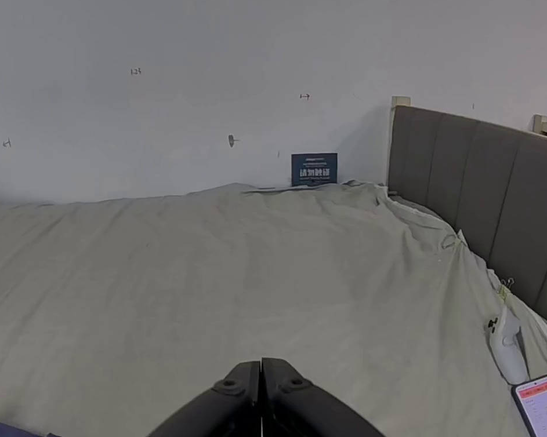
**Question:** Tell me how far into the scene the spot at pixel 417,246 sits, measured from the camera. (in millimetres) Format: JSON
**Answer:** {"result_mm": 697}

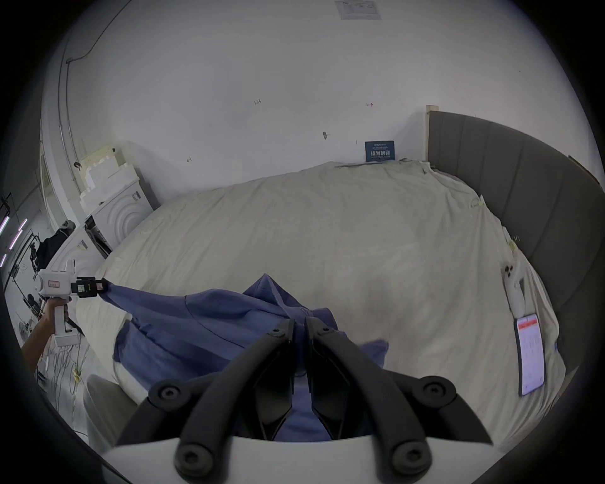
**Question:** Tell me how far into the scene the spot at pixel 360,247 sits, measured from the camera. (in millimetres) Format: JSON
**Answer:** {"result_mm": 405}

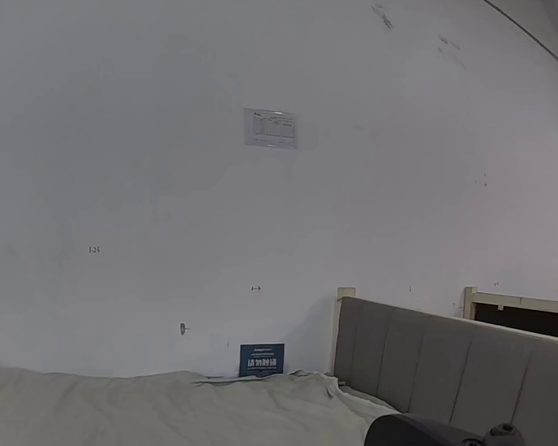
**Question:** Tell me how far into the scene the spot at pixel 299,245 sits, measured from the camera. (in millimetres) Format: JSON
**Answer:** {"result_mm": 1285}

